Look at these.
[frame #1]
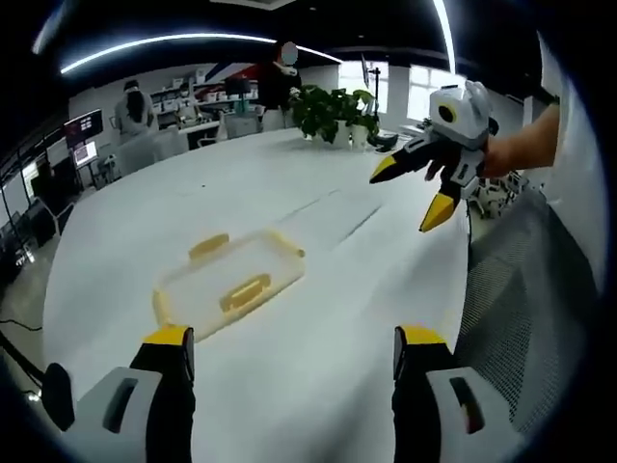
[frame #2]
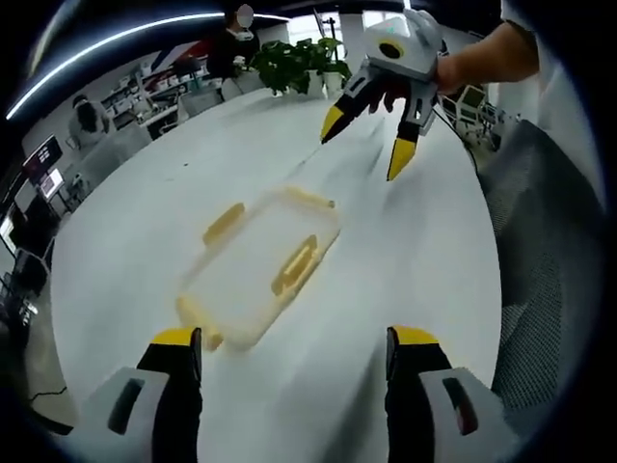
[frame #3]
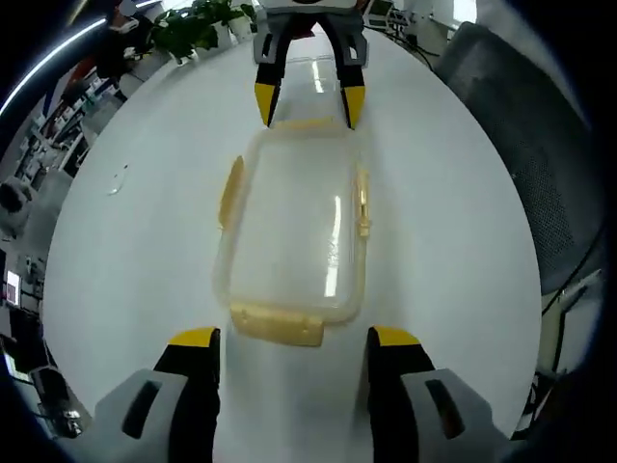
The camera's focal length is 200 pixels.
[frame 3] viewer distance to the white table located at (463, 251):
5.1 in.
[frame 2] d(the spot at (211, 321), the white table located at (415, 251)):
8.2 in.
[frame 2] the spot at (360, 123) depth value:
17.1 in.
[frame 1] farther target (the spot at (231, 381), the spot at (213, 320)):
The spot at (213, 320).
